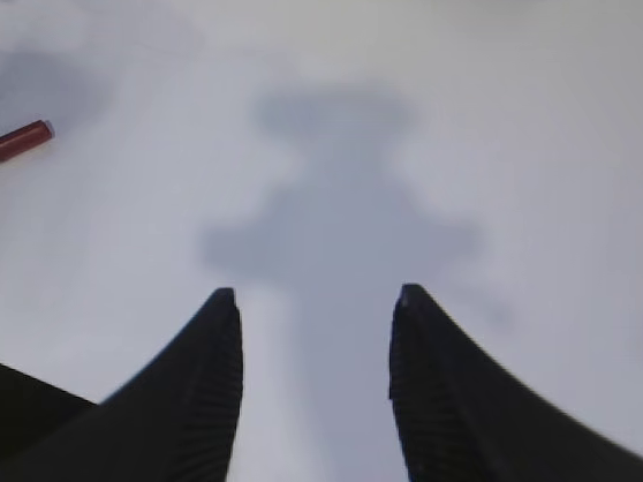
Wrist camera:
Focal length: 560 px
[request] The red pen @ <4, 148> is on the left or the right of the end effector?
[reply] Left.
[request] What is the remaining forward travel for the fingers to reach the red pen @ <4, 148>?
[reply] Approximately 22.4 centimetres.
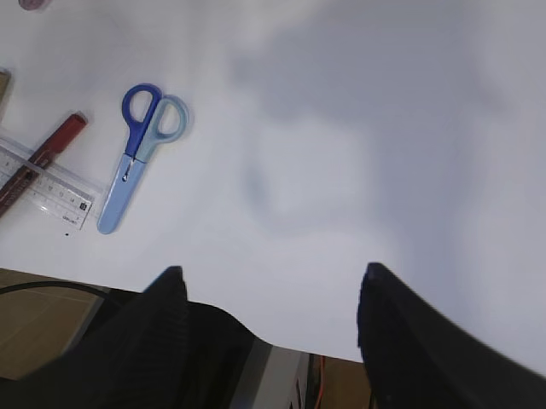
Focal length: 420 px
[request] The ruler @ <52, 193> is on the left or the right of the end effector?
[reply] Left.
[request] What is the remaining forward travel for the fingers to reach the ruler @ <52, 193>?
[reply] Approximately 21.5 centimetres.
